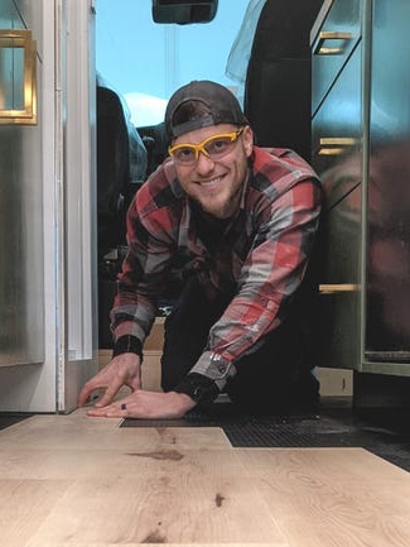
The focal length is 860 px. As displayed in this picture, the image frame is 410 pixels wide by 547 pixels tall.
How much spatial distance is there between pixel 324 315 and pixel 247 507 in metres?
1.75

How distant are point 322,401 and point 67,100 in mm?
1300

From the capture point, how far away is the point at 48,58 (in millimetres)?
2332

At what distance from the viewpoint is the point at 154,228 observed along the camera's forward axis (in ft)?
8.19

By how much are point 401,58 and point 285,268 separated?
2.07 feet

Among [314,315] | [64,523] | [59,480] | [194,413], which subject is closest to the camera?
[64,523]

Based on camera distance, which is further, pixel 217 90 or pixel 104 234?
pixel 104 234

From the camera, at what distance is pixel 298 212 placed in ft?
7.35

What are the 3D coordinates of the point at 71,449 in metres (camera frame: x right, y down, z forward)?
(-0.24, 0.31, 1.54)

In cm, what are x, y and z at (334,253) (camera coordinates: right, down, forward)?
(38, -6, 252)

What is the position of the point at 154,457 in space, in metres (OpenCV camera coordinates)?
(-0.08, 0.30, 1.41)

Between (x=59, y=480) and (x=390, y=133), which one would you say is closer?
(x=59, y=480)

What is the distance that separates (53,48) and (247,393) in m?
1.15

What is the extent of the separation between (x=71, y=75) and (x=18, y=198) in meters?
0.73

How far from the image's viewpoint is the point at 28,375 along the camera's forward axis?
2.29 meters

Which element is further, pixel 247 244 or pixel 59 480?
pixel 247 244

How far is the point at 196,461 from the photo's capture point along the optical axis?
1.36 meters

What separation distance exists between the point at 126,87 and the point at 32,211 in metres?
4.24

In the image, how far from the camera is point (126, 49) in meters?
6.22

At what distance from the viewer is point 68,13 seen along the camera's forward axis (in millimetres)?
2606

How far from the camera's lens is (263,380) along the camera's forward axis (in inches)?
102

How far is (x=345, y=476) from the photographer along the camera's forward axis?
4.03 ft

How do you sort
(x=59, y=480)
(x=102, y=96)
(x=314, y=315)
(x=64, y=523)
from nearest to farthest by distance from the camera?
(x=64, y=523), (x=59, y=480), (x=314, y=315), (x=102, y=96)
